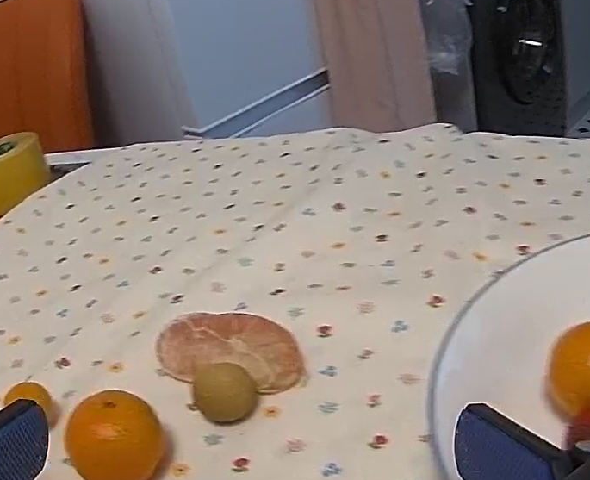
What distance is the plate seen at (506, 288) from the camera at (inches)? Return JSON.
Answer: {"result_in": 10.2}
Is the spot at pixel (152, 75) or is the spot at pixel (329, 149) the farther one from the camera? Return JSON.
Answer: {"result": "spot at pixel (152, 75)"}
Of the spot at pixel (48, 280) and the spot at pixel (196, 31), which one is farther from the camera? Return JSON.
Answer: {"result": "spot at pixel (196, 31)"}
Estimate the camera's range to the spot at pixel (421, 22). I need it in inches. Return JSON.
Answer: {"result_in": 49.8}
